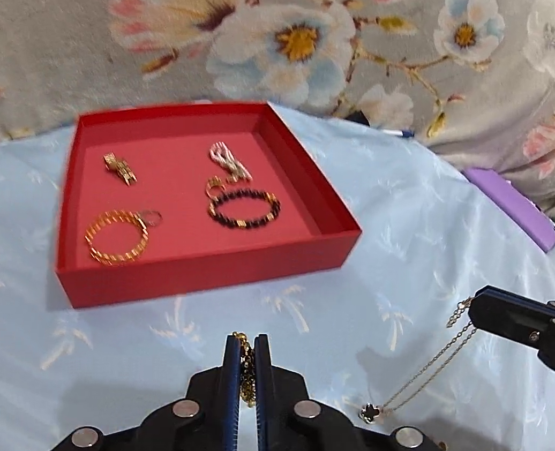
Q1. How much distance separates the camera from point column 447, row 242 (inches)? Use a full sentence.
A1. Along the camera's viewing axis, point column 447, row 242 is 15.5 inches out.

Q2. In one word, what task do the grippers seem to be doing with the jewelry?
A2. Sorting

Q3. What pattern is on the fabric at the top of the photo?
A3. Large flowers

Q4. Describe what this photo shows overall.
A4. An open red box holding several pieces of jewelry sits on a light blue cloth, with a floral fabric behind it. A black gripper at the bottom is at a bunched gold-colored chain, and another black gripper at the right has a thin chain with a small pendant hanging from it. A purple object lies near the right edge.

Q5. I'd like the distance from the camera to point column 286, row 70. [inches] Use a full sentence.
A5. Measured from the camera, point column 286, row 70 is 18.6 inches away.

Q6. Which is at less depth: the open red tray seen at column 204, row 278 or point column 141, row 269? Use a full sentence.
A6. Checking the open red tray seen at column 204, row 278 against point column 141, row 269, the one with less depth is point column 141, row 269.

